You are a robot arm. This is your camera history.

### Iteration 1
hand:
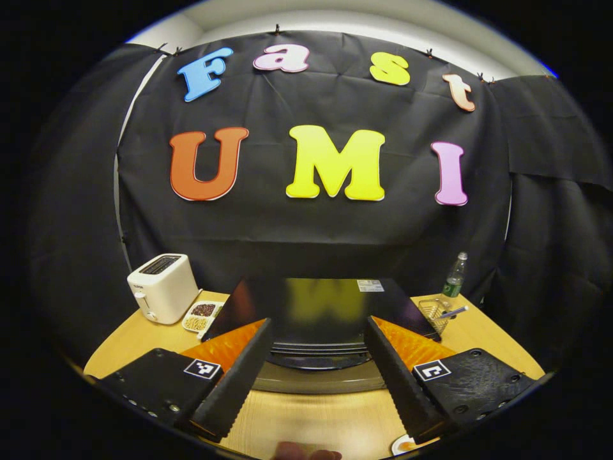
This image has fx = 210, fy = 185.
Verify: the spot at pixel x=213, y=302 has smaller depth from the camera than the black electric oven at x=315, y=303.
No
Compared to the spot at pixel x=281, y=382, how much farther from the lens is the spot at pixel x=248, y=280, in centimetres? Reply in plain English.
The range offset of the spot at pixel x=248, y=280 beyond the spot at pixel x=281, y=382 is 14.5 centimetres.
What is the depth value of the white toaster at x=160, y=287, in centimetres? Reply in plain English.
The distance from the camera to the white toaster at x=160, y=287 is 39.9 centimetres.
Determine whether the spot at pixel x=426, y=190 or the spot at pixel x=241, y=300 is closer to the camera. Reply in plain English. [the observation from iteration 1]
Between the spot at pixel x=426, y=190 and the spot at pixel x=241, y=300, the one closer to the camera is the spot at pixel x=241, y=300.
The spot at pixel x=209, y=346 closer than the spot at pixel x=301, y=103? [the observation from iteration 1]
Yes

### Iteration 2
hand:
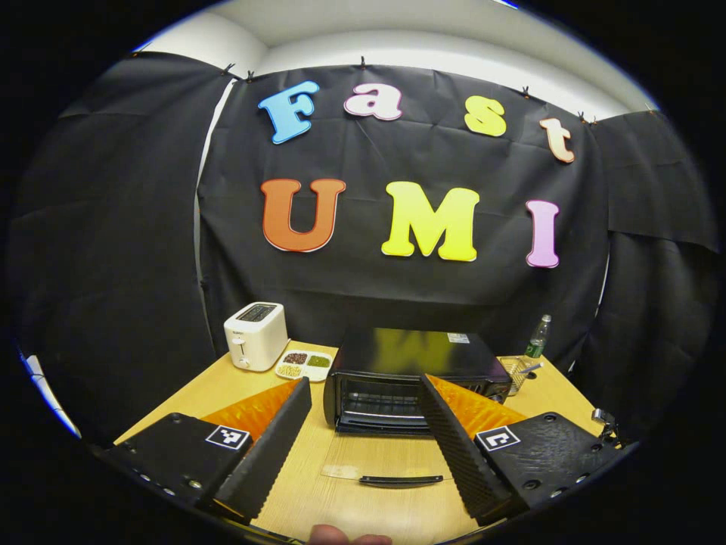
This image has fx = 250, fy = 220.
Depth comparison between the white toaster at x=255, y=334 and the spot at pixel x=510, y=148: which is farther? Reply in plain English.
Out of the white toaster at x=255, y=334 and the spot at pixel x=510, y=148, the one further from the camera is the spot at pixel x=510, y=148.
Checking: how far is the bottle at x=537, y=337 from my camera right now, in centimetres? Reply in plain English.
In this image, the depth of the bottle at x=537, y=337 is roughly 60.7 centimetres.
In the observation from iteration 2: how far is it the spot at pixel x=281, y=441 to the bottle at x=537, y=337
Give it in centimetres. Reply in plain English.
A string stretched from the spot at pixel x=281, y=441 to the bottle at x=537, y=337 would measure 81.4 centimetres.
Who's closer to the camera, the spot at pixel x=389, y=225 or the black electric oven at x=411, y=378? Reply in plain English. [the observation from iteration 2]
Of the spot at pixel x=389, y=225 and the black electric oven at x=411, y=378, nearest the camera position is the black electric oven at x=411, y=378.
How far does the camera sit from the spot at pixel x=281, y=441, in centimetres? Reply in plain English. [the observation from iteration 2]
The z-distance from the camera to the spot at pixel x=281, y=441 is 8.1 centimetres.
